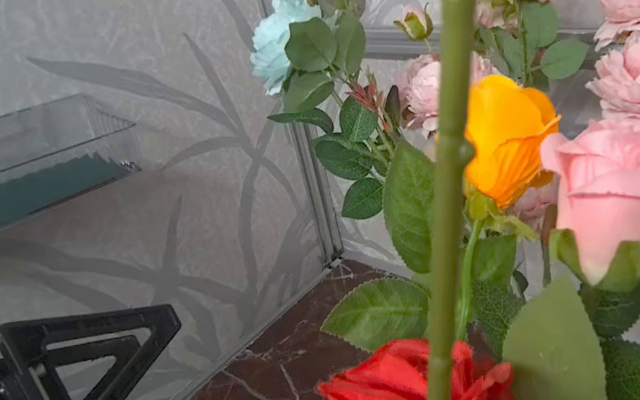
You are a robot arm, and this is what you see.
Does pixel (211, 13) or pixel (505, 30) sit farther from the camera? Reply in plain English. Pixel (211, 13) is deeper.
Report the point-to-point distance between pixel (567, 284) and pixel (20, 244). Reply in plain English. Somewhere around 66.6 cm.
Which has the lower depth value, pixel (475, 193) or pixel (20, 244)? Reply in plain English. Closer: pixel (475, 193)
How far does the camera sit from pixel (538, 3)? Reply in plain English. Approximately 40.2 cm.
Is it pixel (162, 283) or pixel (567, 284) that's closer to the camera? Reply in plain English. Pixel (567, 284) is in front.
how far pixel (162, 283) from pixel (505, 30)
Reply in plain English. That's roughly 60.0 cm.
